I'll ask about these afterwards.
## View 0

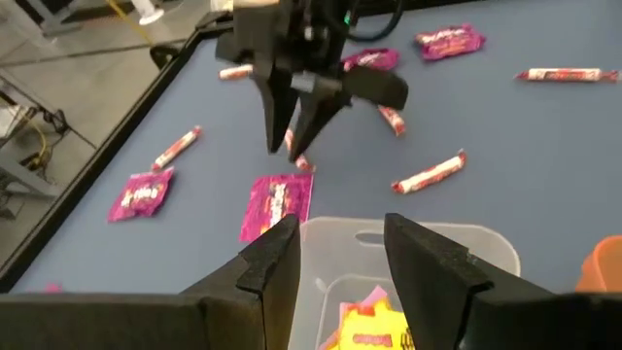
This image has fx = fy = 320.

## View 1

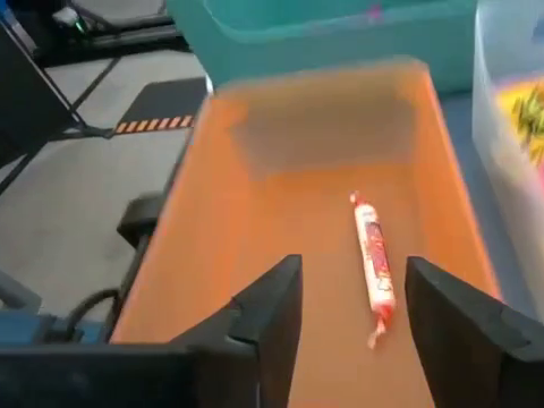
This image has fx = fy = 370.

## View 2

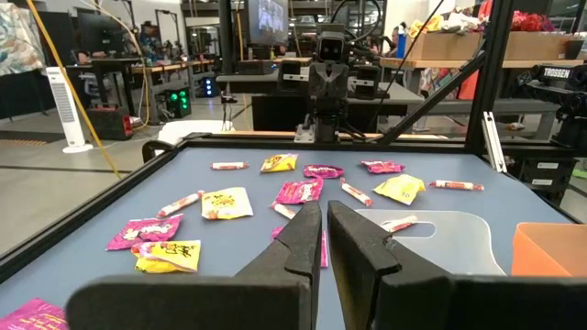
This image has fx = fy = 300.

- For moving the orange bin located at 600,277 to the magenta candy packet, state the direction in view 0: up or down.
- up
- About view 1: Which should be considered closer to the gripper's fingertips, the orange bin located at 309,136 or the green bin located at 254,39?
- the orange bin
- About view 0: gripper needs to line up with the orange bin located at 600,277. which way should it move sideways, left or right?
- right
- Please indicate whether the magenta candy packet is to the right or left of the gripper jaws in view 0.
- right
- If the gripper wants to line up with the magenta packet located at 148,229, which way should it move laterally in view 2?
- left
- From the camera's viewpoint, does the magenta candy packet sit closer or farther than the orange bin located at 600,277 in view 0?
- farther
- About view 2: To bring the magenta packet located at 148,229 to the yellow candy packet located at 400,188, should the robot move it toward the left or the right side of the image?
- right
